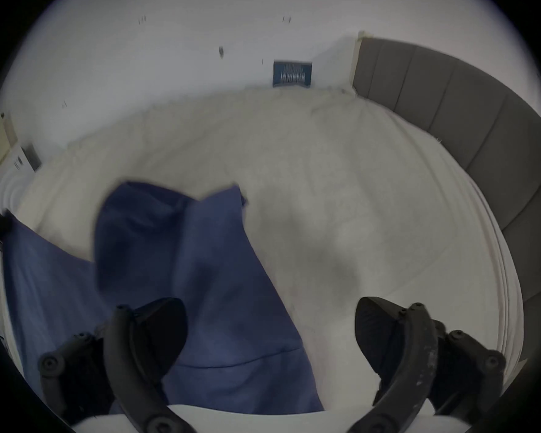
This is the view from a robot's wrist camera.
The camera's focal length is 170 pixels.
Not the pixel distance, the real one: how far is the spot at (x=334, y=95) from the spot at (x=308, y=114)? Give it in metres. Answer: 0.297 m.
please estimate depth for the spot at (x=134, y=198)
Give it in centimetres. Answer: 18.3 cm.
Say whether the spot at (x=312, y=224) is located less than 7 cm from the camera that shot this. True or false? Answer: False.
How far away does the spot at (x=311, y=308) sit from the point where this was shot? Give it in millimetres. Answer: 127 mm.
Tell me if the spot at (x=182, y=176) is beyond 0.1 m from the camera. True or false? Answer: True.
